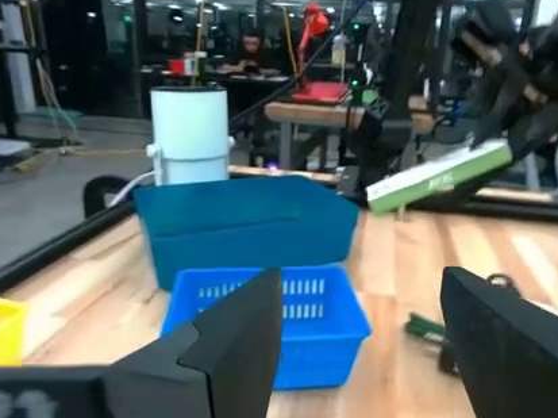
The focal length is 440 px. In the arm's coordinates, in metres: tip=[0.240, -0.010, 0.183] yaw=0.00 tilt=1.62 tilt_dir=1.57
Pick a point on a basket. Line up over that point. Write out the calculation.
Basket: pixel (328, 307)
Where the gripper would land: below the image
Offset right in the image ≈ 0.002 m
Offset up in the image ≈ 0.278 m
Image right, in the arm's axes = (cos(yaw), sin(yaw)) = (cos(0.00), sin(0.00)) = (1.000, 0.000)
Image up, in the arm's axes = (-sin(yaw), cos(yaw)) = (0.000, 1.000)
Move = offset right × image right + offset up × image up = 0.002 × (1.000, 0.000) + 0.278 × (0.000, 1.000) = (0.002, 0.278) m
New position = tip + move = (0.240, -0.010) + (0.002, 0.278) = (0.242, 0.268) m
Length of the move = √(0.002² + 0.278²) = 0.278 m
Already lined up (within 0.02 m)? 0.278 ≥ 0.02, so no
